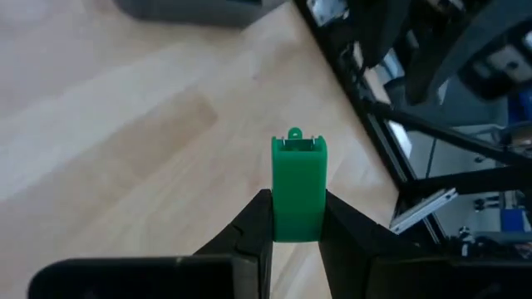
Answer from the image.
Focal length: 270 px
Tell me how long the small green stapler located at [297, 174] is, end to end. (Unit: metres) About 0.039m
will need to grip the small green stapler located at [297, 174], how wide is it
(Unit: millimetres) About 18mm
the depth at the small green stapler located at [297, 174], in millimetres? About 86mm
